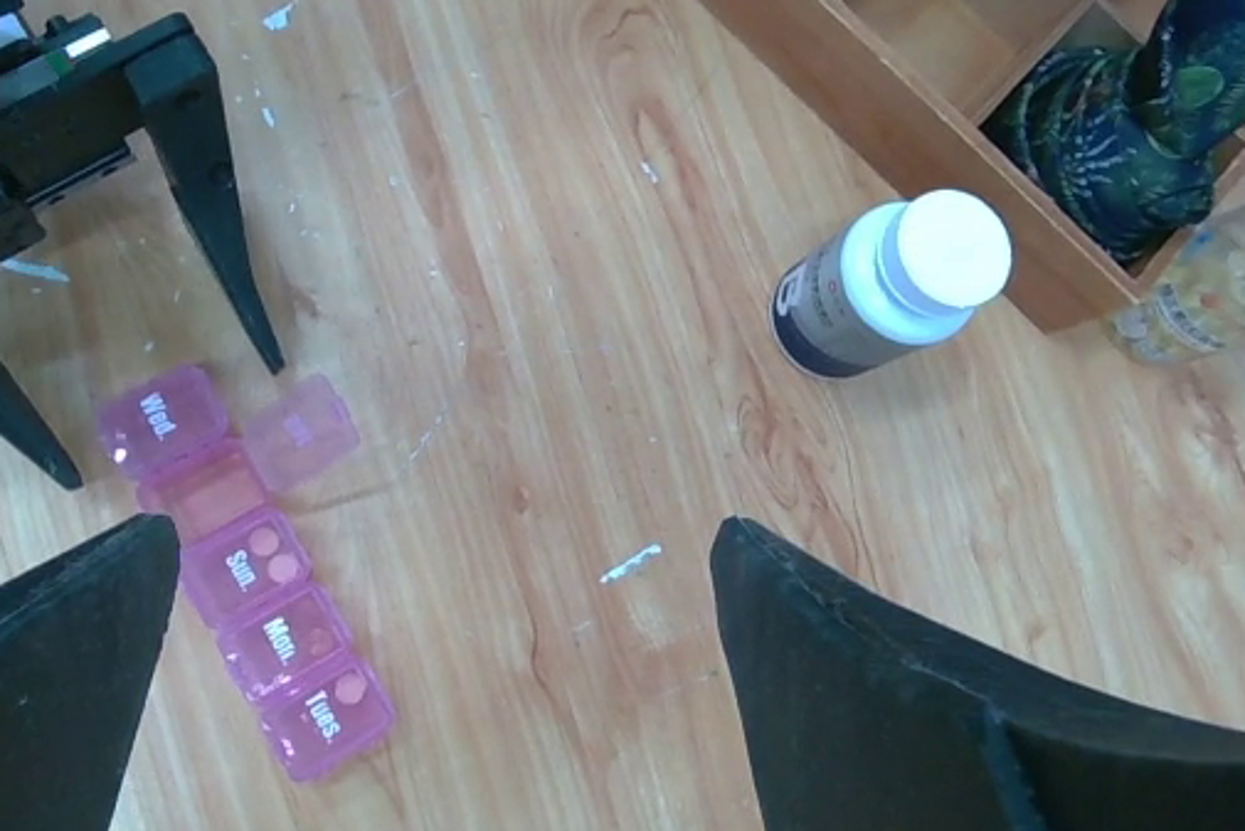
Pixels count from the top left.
- Bigger in real life: the pink pill box near (338, 718) or the white-capped bottle near (898, 282)? Use a full sentence.
- Size-wise, of the pink pill box near (338, 718) and the white-capped bottle near (898, 282), the bigger one is the white-capped bottle.
- Quick check: width of the pink pill box near (338, 718)? Use a full sentence.
- Width-wise, the pink pill box near (338, 718) comes in at 2.7 cm.
- Give me the direct distance from the pink pill box near (338, 718) to the white-capped bottle near (898, 282). Use a full sentence.
- distance from the pink pill box near (338, 718) to the white-capped bottle near (898, 282) is roughly 22.9 cm
- I'm about to grab the white-capped bottle near (898, 282). How wide is it? Use a full sentence.
- The white-capped bottle near (898, 282) has a width of 4.8 cm.
- Find the depth of the white-capped bottle near (898, 282). Use a full sentence.
- The photo places the white-capped bottle near (898, 282) at a depth of 30.4 cm.
